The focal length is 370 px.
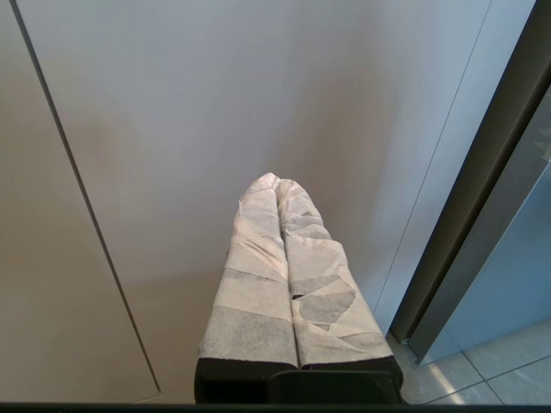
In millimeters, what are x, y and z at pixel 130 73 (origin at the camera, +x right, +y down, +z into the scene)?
(-122, -112, 304)

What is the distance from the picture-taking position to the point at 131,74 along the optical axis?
30.6cm

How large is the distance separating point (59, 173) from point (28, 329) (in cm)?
24.6

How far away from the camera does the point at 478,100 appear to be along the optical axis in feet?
1.68

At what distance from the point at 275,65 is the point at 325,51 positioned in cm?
5.2

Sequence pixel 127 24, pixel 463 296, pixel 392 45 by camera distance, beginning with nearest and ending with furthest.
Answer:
pixel 127 24 → pixel 392 45 → pixel 463 296

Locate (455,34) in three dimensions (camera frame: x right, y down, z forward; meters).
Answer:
(0.193, -0.186, 0.425)

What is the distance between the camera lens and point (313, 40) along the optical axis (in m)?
0.36

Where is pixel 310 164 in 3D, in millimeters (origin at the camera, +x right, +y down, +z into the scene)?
(40, -50, 459)

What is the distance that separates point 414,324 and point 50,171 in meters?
0.81

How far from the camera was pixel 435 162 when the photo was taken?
560 millimetres

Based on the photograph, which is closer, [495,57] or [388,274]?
[495,57]

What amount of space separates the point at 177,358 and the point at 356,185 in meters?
0.41

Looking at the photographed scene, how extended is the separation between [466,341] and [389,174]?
0.58 meters

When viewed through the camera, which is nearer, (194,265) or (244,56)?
(244,56)

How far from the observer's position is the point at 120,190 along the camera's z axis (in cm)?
37.2

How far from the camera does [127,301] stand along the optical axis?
485 millimetres

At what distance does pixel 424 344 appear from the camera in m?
0.85

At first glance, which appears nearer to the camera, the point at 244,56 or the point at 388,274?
the point at 244,56

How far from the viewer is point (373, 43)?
0.39 metres

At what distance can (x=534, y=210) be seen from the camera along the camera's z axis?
0.58 m

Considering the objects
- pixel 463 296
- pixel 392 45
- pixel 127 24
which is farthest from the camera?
pixel 463 296

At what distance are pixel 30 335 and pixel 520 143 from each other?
0.70 m
